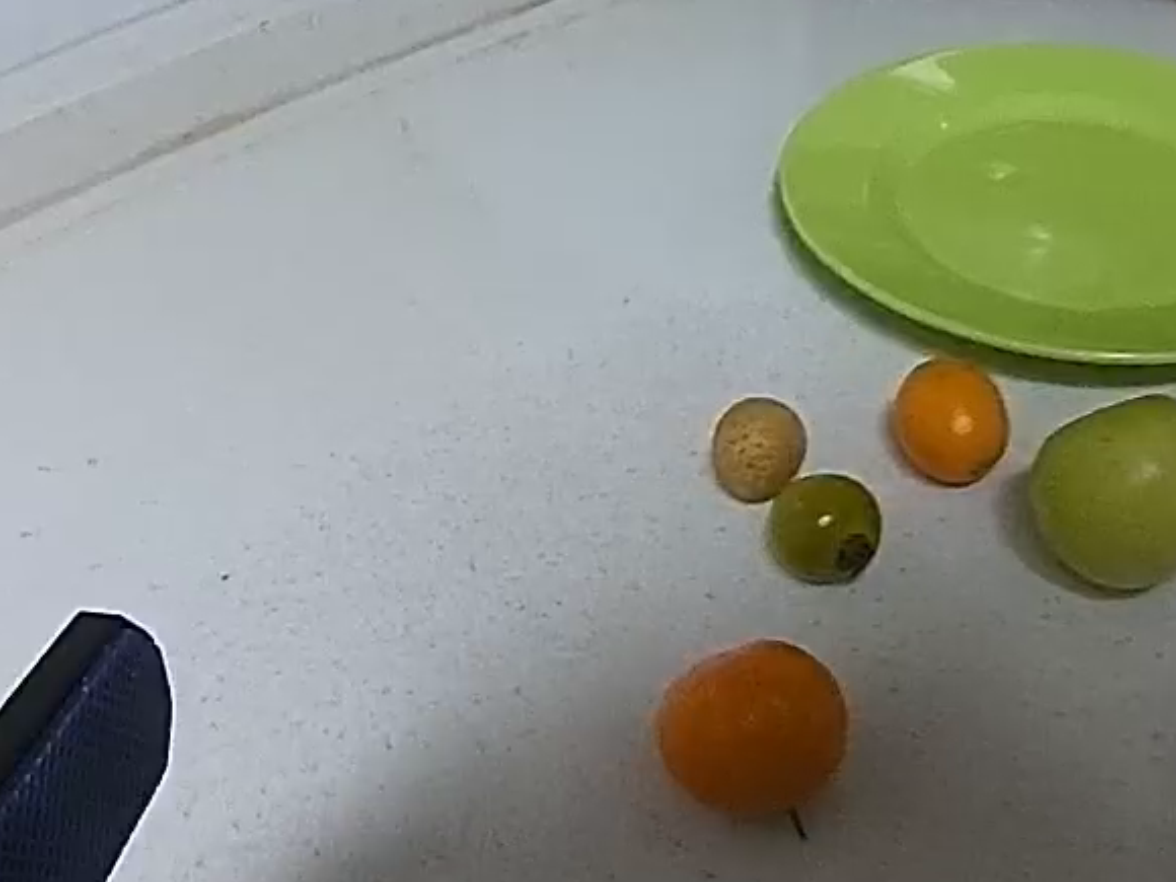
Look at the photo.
In the frame, the green plate at <1095, 205> relative to the orange at <757, 728> is on the right.
the on-screen vertical direction for getting the green plate at <1095, 205> to the orange at <757, 728> is down
In distance from the camera, the green plate at <1095, 205> compared with the orange at <757, 728> is farther.
